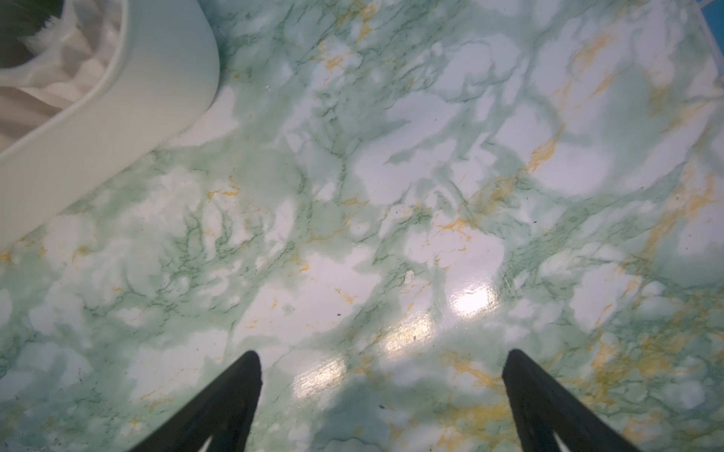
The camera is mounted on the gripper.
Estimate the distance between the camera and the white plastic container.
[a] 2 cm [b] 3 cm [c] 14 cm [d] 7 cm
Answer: c
